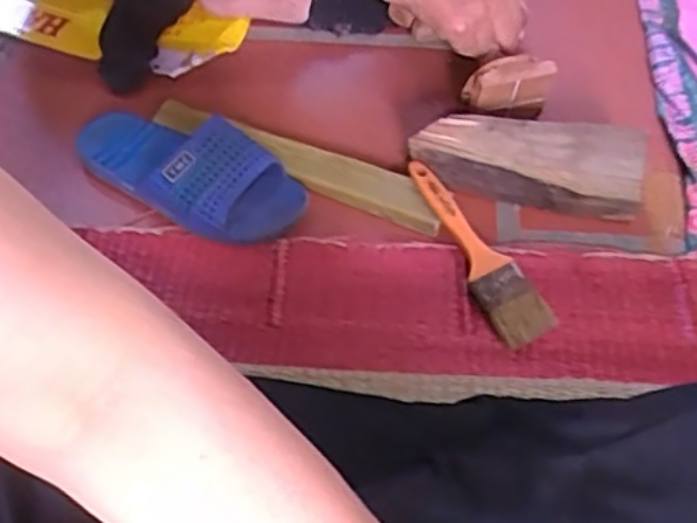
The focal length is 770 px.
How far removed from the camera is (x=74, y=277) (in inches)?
10.62

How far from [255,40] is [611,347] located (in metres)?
0.471

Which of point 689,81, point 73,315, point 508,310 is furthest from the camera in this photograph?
point 689,81

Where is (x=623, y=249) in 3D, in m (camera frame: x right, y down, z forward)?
(0.233, -0.010, 0.650)

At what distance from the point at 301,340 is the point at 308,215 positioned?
121 millimetres

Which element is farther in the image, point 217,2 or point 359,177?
point 217,2

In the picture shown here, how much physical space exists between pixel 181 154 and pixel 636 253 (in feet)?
1.280

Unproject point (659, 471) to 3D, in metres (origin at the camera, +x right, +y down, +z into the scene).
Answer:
(0.154, 0.104, 0.379)

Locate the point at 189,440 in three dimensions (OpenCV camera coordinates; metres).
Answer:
(-0.058, 0.065, 0.280)

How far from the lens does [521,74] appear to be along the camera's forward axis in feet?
2.163

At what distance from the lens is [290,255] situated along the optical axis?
639 mm

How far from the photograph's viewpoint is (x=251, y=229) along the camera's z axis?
0.639 m

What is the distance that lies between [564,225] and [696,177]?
0.125 m

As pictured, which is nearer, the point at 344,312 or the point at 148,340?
the point at 148,340

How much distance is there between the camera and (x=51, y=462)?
11.49 inches

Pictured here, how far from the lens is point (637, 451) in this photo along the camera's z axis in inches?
15.32

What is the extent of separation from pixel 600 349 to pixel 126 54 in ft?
1.661

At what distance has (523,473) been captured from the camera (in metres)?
0.378

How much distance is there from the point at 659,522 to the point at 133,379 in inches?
10.06

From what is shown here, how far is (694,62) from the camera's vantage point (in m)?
0.750

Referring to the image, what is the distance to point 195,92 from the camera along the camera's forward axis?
75.0 centimetres

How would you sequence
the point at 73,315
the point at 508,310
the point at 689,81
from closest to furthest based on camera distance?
the point at 73,315
the point at 508,310
the point at 689,81
